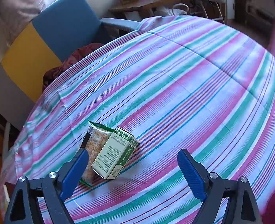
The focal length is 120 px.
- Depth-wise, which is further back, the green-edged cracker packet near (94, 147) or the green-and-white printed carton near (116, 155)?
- The green-edged cracker packet is farther.
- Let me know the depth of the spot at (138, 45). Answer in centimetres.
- The camera is 30.2 centimetres from the spot at (138, 45).
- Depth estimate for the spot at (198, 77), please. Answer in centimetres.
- The camera is 20.0 centimetres from the spot at (198, 77).
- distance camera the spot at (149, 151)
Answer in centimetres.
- Approximately 16.8 centimetres.
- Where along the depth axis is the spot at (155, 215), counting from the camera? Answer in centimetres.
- I'd say 11.7 centimetres.
